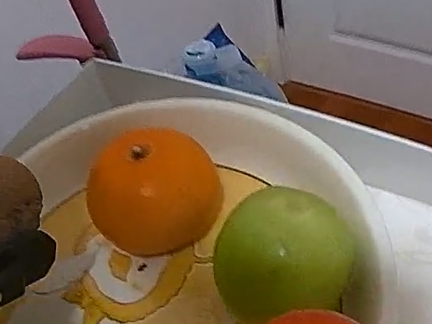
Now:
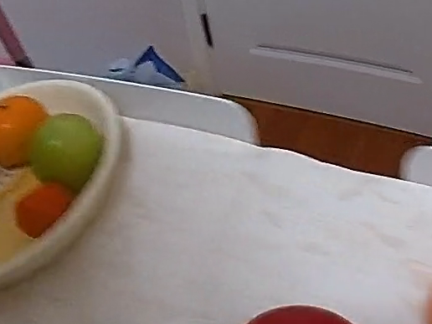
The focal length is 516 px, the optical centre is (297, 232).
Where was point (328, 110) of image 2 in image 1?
[409, 108]
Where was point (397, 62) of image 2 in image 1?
out of view
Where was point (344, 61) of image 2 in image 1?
out of view
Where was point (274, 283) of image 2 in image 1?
out of view
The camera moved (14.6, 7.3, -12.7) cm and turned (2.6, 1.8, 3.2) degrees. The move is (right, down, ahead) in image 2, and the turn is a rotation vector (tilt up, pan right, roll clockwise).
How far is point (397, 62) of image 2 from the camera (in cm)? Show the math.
Same point in image 1: out of view, so can't triangulate
Depth by eye: about 124.0 cm
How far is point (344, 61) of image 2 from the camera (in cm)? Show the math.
Same point in image 1: out of view, so can't triangulate
Depth by eye: about 130.3 cm
